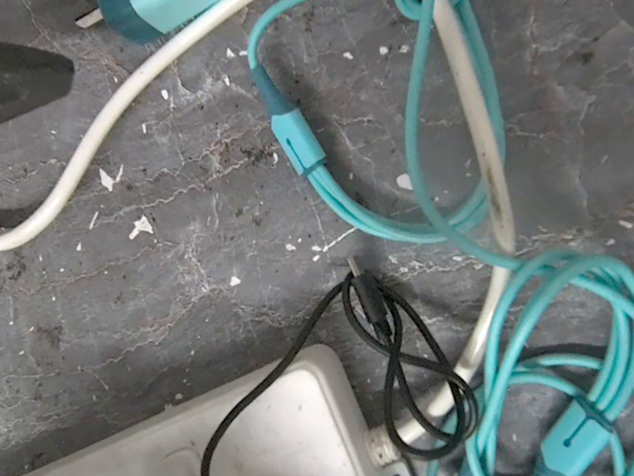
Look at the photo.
So which is further, pixel x=145, y=345 or pixel x=347, y=439?
[A] pixel x=347, y=439
[B] pixel x=145, y=345
=> [B] pixel x=145, y=345
Camera distance of pixel x=419, y=426?
[A] 149.5 centimetres
[B] 75.6 centimetres
[C] 19.3 centimetres
[D] 38.2 centimetres
=> [C] 19.3 centimetres
Depth reading at pixel x=452, y=356?
[A] 19.8 centimetres
[B] 38.5 centimetres
=> [A] 19.8 centimetres
What is the distance between the camera and pixel x=289, y=47?
[A] 87.4 centimetres
[B] 42.6 centimetres
[C] 20.8 centimetres
=> [C] 20.8 centimetres
What's the depth of pixel x=395, y=57 in this frame?
[A] 19.9 centimetres
[B] 10.4 centimetres
[C] 38.0 centimetres
=> [A] 19.9 centimetres
